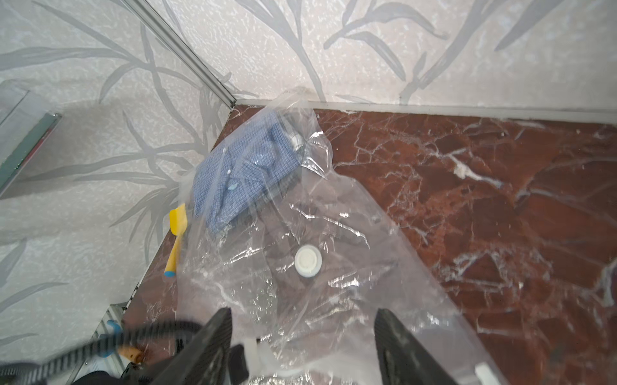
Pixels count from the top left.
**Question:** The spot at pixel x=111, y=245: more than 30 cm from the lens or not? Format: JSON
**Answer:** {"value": true}

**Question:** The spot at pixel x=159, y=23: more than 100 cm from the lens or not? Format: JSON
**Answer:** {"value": false}

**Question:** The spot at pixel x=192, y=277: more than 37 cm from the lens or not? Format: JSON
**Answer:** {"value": true}

